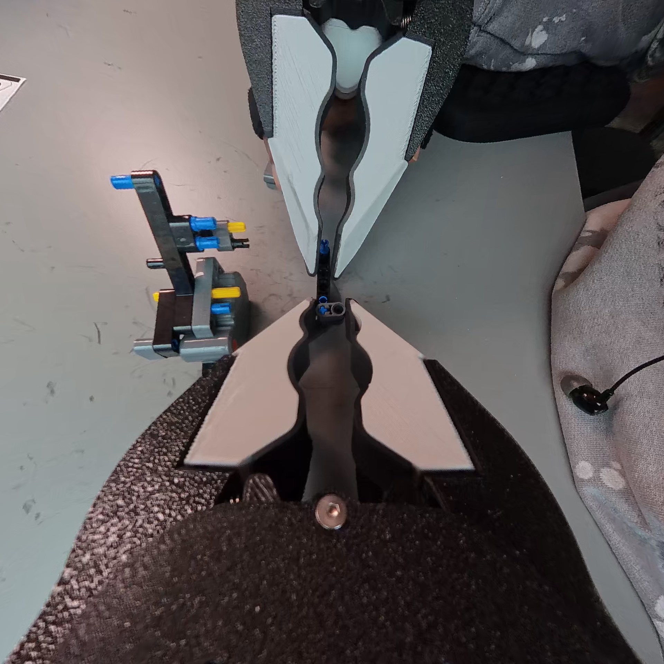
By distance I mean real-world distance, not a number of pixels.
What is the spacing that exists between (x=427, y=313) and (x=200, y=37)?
1.039 feet

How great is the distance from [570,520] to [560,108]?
28.1 cm

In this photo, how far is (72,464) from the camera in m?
0.14

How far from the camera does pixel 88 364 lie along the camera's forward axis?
0.512 ft

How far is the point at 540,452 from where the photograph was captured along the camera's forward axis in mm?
150

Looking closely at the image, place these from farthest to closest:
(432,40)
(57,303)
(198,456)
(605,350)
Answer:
(57,303), (605,350), (432,40), (198,456)

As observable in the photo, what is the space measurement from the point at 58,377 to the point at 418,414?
191 millimetres

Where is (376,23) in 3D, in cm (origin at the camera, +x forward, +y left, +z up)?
(11.8, -1.9, 13.1)

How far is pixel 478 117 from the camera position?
207 millimetres

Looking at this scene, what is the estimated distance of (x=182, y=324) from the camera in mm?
125

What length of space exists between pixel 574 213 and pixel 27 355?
363mm

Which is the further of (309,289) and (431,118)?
(309,289)

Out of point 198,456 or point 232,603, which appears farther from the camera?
point 198,456

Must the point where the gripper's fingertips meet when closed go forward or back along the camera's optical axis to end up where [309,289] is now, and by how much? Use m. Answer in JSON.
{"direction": "forward", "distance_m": 0.023}

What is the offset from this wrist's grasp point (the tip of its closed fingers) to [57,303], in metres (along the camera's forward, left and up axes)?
(0.014, 0.164, 0.003)

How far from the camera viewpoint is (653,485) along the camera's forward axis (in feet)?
0.39

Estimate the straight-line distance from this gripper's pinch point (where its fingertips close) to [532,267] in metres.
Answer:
0.14

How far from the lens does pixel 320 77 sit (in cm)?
11.5

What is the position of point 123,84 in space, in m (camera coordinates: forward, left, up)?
(0.227, 0.170, 0.201)

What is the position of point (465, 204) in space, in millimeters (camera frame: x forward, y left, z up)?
(201, -96, 92)

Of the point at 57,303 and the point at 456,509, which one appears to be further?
the point at 57,303

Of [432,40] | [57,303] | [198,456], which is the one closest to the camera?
[198,456]

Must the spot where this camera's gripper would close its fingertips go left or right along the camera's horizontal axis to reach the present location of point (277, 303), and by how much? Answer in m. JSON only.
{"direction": "left", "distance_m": 0.034}

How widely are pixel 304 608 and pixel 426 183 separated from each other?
236 mm

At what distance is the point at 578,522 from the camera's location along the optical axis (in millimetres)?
140

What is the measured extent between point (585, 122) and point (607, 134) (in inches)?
6.24

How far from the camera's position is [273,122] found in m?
0.12
